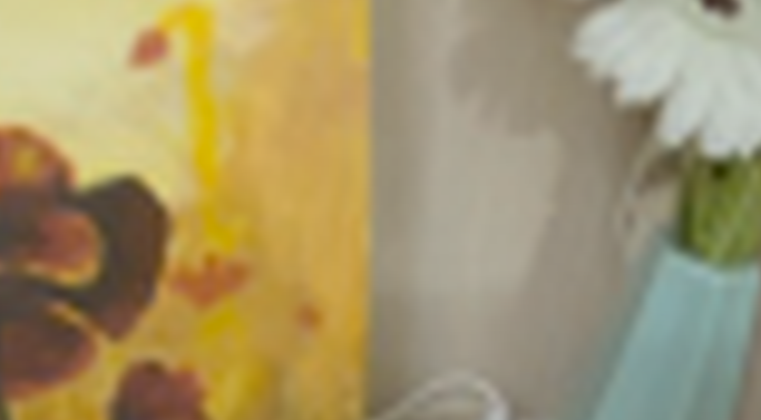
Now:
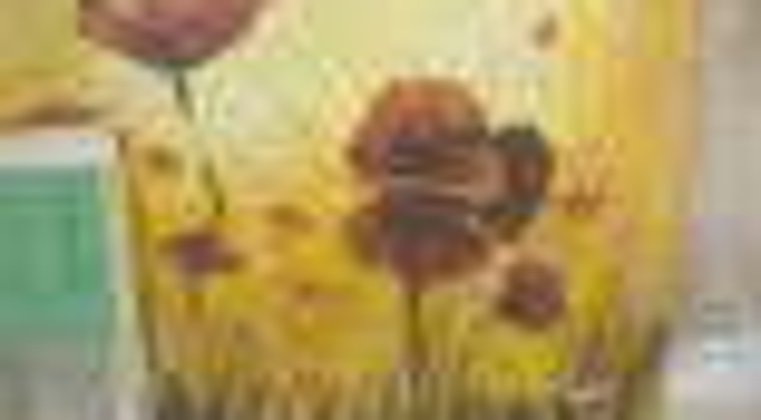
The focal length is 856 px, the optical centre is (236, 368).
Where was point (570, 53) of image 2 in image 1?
[184, 76]
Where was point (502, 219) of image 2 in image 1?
[104, 306]
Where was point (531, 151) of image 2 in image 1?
[137, 213]
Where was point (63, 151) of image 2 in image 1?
out of view
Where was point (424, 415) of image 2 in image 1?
out of view
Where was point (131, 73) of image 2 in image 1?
out of view
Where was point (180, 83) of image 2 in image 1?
out of view
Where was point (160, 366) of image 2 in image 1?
out of view
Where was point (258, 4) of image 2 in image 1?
out of view
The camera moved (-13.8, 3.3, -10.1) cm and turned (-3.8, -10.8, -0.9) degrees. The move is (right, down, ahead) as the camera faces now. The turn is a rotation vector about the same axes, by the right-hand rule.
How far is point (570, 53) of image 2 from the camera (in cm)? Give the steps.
Match in image 1: (184, 76)
Lens distortion: too large to triangulate
Depth by eye ≈ 41.6 cm
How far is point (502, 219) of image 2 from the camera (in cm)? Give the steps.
Match in image 1: (104, 306)
Lens distortion: too large to triangulate
Depth by eye ≈ 46.8 cm
